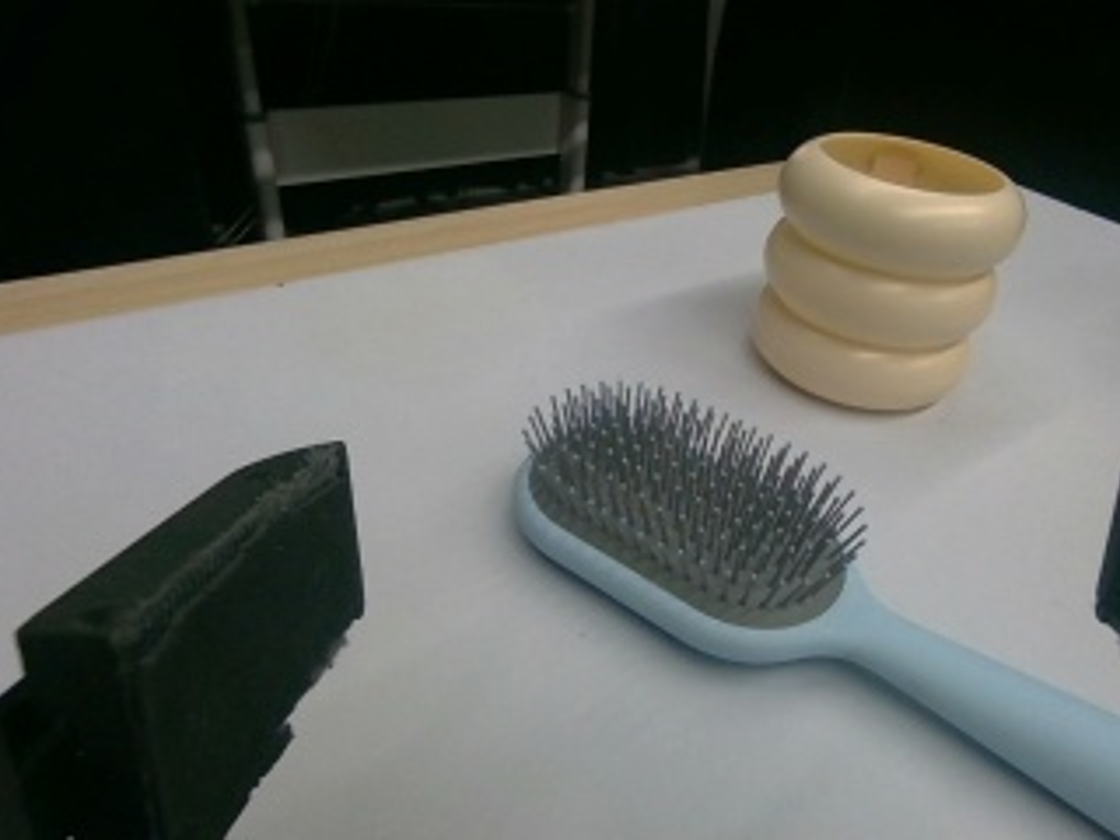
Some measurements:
Input: In the frame, is the hairbrush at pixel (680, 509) to the right or to the left of the cream holder at pixel (894, 236)?
Output: left
Input: Does the cream holder at pixel (894, 236) measure less than 3.8 cm in width?
Output: no
